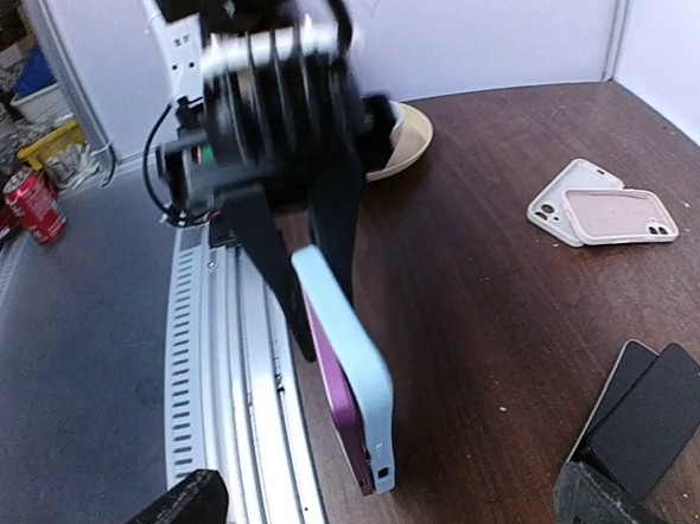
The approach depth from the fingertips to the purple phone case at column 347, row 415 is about 3.6 cm.
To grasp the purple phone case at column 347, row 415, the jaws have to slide left.
